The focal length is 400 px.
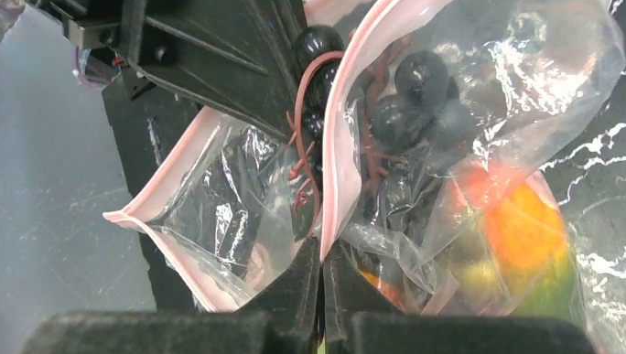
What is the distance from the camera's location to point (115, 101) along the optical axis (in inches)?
20.58

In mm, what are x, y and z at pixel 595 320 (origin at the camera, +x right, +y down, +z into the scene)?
(178, 90, 237)

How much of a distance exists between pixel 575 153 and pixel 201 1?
0.256m

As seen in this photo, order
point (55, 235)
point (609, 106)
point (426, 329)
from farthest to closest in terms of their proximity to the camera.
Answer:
point (55, 235)
point (609, 106)
point (426, 329)

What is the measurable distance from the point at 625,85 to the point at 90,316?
0.337m

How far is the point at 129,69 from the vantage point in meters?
0.524

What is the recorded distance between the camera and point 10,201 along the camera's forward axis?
22.70 inches

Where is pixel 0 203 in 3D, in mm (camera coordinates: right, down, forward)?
(-456, 39, 589)

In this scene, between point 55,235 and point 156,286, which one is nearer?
point 156,286

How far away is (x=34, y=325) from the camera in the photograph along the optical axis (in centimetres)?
48.2

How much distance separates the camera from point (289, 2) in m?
0.161

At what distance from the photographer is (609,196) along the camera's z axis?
25.2cm

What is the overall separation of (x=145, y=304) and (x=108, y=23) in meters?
0.326

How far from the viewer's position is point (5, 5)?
716 mm

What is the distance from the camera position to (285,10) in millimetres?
160

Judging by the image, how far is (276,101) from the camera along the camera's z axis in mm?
167

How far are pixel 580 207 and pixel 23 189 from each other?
2.185 ft

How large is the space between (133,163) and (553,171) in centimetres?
43.1

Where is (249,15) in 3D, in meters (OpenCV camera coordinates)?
(-0.024, -0.062, 0.155)

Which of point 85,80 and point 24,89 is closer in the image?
point 85,80

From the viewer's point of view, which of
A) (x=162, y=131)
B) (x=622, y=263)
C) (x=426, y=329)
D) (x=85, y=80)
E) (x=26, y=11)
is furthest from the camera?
(x=26, y=11)

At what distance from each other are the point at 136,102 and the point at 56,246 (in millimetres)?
207

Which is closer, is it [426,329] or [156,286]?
[426,329]
